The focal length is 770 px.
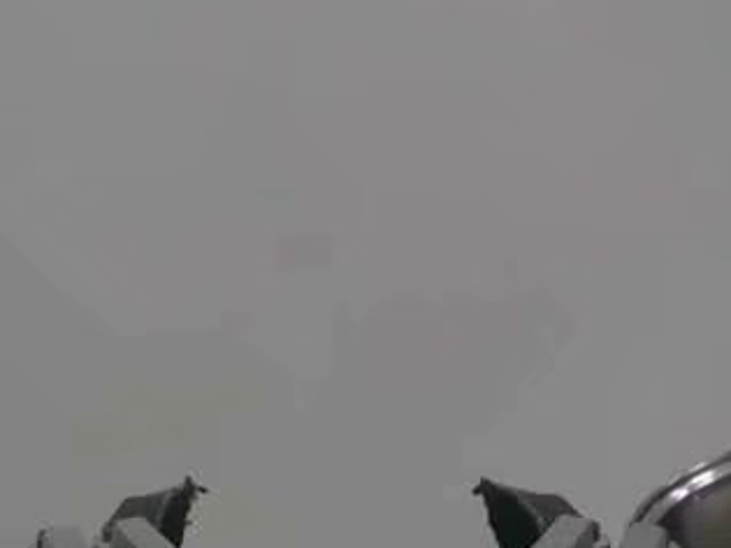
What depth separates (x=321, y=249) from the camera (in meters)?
0.640

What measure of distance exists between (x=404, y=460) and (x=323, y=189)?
0.781ft

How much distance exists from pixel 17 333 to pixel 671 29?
59.5 cm

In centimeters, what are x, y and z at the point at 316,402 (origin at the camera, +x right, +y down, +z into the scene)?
(-4.2, 10.9, 64.0)

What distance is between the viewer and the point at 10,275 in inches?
24.54

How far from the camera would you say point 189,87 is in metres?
0.633

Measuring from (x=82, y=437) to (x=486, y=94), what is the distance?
1.456ft

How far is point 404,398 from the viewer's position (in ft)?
2.114

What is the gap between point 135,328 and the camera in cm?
63.0

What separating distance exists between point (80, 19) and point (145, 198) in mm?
157

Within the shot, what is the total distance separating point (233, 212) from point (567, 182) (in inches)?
10.90

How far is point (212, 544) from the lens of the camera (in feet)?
2.084

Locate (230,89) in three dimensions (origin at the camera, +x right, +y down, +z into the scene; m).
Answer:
(-0.113, -0.152, 0.635)

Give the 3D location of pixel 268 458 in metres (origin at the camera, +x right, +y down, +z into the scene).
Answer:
(-0.084, 0.157, 0.638)

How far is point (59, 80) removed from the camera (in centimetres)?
62.7

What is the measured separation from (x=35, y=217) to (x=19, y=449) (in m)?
0.199

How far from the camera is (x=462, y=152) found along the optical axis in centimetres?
64.5

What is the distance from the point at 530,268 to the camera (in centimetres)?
64.9
